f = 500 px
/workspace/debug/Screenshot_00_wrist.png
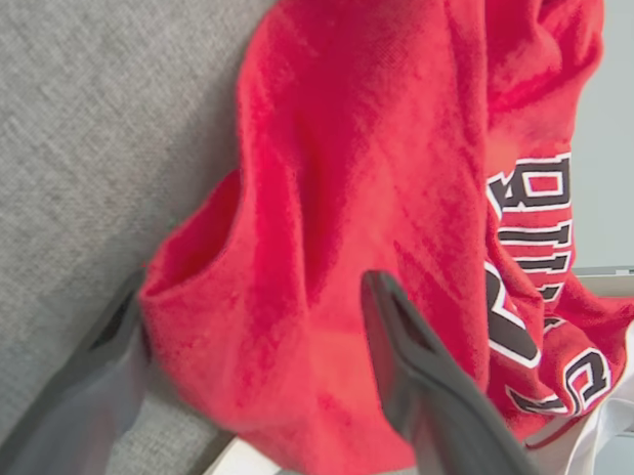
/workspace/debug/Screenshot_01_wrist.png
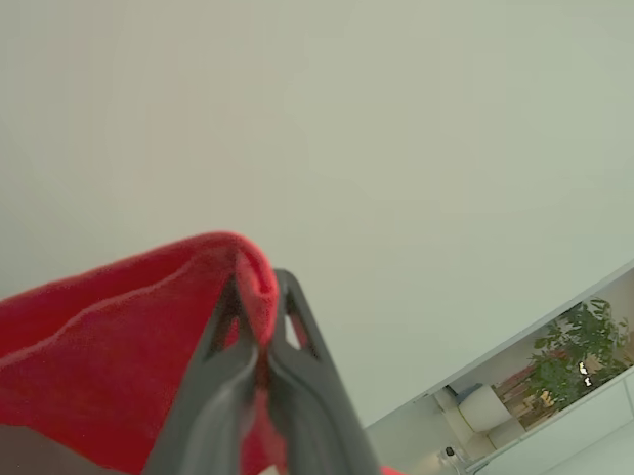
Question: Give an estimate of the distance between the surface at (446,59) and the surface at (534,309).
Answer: 20.7in

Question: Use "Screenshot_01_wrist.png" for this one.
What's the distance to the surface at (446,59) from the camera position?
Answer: 22.1in

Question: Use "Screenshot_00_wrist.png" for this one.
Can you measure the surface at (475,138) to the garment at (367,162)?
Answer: 1.2in

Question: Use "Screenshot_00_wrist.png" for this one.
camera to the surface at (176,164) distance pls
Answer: 4.0in

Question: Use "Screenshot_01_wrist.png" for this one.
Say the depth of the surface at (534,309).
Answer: 36.0in

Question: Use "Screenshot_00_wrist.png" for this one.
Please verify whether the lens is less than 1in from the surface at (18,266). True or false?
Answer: false

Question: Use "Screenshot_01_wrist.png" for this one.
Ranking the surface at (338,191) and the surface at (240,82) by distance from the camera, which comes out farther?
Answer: the surface at (338,191)

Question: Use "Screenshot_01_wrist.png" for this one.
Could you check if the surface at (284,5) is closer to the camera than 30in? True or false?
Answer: true

